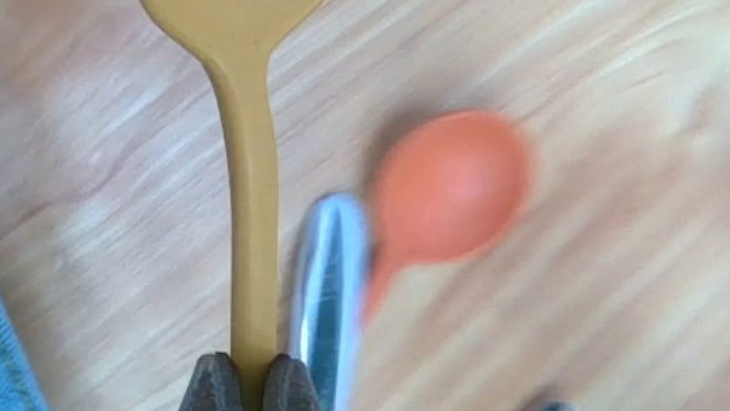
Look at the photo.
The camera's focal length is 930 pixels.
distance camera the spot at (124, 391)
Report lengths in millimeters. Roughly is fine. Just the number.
224

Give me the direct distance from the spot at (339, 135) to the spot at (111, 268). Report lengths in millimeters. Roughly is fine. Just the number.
68

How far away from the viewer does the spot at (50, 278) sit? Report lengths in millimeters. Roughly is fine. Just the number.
213

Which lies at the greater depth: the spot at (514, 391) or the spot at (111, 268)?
spot at (514, 391)

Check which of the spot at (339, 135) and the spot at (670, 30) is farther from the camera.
spot at (670, 30)

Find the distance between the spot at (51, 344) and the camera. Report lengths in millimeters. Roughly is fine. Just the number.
214

